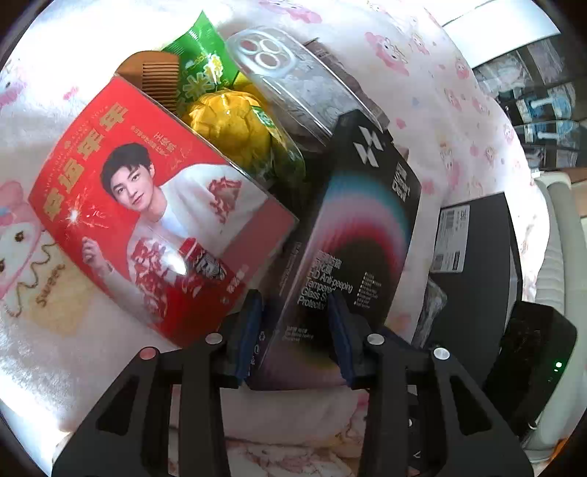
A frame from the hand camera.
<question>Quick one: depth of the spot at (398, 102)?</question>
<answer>22.2 cm</answer>
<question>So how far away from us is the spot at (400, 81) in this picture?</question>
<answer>22.9 cm</answer>
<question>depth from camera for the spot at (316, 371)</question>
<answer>10.9 cm</answer>
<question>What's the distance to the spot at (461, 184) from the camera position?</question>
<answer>28.9 cm</answer>
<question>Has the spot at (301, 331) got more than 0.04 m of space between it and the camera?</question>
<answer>yes</answer>
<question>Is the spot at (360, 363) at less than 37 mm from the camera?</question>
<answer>no</answer>
